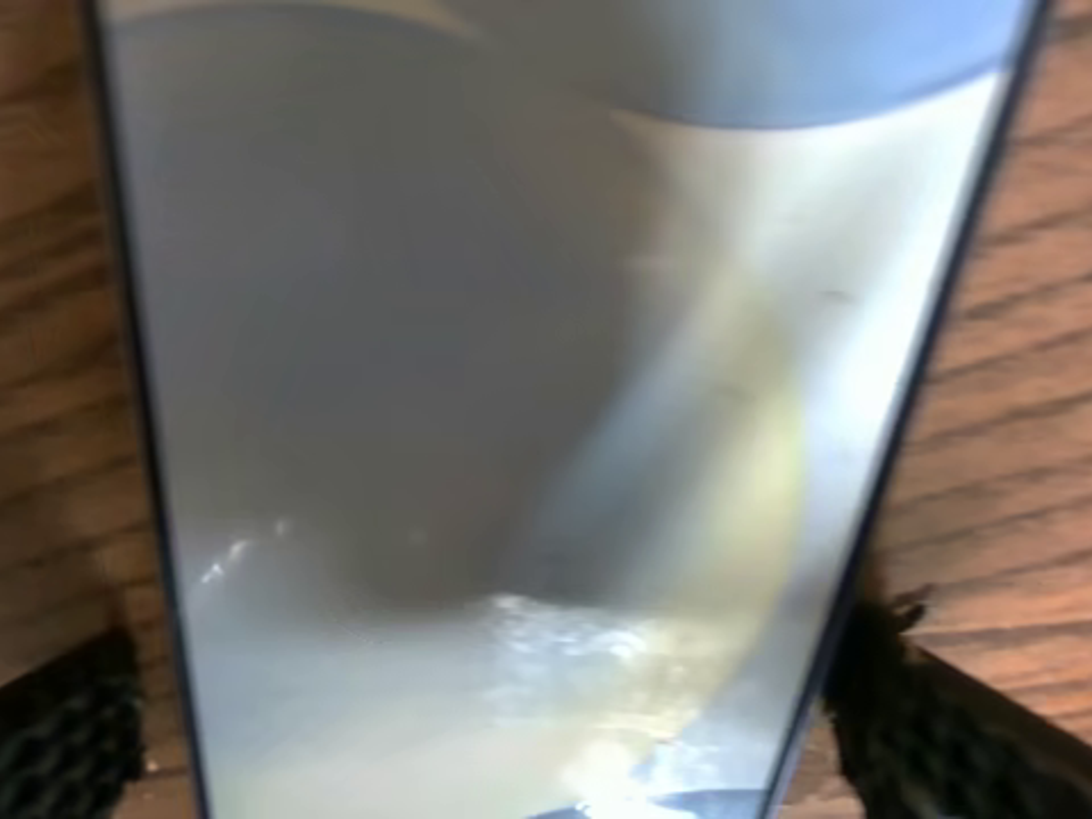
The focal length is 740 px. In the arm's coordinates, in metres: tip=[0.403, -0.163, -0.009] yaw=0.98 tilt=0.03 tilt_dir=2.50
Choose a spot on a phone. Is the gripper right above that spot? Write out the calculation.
Phone: at (542, 237)
Where the gripper would land: (458, 672)
Gap right in the image ≈ 0.008 m
Gap up in the image ≈ 0.056 m
Image right, in the arm's axes = (cos(yaw), sin(yaw)) = (cos(0.98), sin(0.98)) = (0.557, 0.830)
Image up, in the arm's axes = (-sin(yaw), cos(yaw)) = (-0.830, 0.557)
Move = gap right * image right + gap up * image up = 0.008 * (0.557, 0.830) + 0.056 * (-0.830, 0.557) = (-0.042, 0.038) m
New position = tip + move = (0.403, -0.163) + (-0.042, 0.038) = (0.361, -0.125) m
Distance to move = sqrt((-0.042)^2 + 0.038^2) = 0.057 m
Lined up (within 0.02 m)? 0.057 >= 0.02, so no
